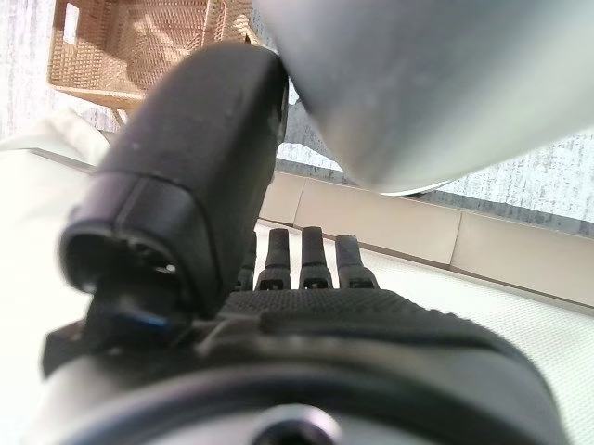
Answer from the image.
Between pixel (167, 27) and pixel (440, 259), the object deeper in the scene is pixel (167, 27).
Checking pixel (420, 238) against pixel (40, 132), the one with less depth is pixel (420, 238).
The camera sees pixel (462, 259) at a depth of 35.0 centimeters.
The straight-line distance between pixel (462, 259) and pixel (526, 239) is 7.5 centimeters.
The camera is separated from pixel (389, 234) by 38.1 centimeters.
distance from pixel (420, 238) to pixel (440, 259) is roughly 3.3 centimeters
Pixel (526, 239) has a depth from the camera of 33.7 centimeters.
